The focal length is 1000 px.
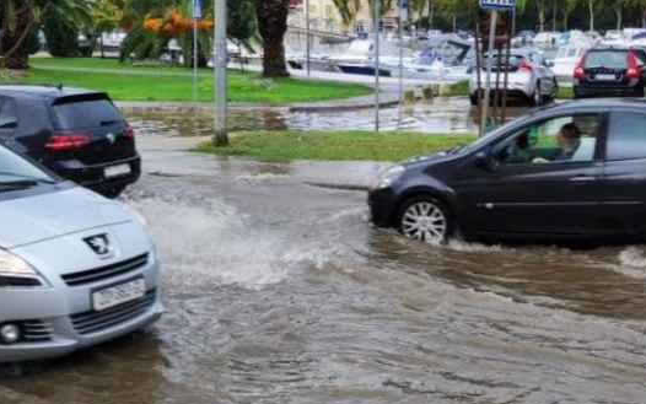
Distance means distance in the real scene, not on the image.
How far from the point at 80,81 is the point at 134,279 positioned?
30262mm

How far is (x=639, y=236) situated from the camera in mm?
9096

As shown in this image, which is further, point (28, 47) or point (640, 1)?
point (640, 1)

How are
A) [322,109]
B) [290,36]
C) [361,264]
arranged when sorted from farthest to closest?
[290,36] → [322,109] → [361,264]

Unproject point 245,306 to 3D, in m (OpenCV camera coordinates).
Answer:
(-0.59, 0.80, 7.71)

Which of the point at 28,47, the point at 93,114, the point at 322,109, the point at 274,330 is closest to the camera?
the point at 274,330

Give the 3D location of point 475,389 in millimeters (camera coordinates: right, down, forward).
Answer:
(906, 1116, 5864)

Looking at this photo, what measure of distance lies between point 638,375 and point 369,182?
26.3ft

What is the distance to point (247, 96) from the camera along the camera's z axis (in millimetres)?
30834

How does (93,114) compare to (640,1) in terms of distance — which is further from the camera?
(640,1)

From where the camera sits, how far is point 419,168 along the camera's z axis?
9971 millimetres

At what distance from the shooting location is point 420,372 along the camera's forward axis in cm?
620

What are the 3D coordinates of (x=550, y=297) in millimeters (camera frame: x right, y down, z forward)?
(1832, 772, 7913)

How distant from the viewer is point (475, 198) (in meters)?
9.61

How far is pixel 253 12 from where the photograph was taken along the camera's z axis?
45.1m

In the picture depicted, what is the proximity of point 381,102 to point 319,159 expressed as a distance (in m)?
13.8

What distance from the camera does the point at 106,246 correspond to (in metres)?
6.25

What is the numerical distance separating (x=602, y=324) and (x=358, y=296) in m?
1.95

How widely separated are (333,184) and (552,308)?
6.48 m

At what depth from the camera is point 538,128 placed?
958cm

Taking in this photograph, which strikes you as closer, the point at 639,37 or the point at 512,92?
the point at 512,92

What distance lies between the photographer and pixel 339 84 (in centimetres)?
3633

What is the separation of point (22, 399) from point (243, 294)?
99.1 inches
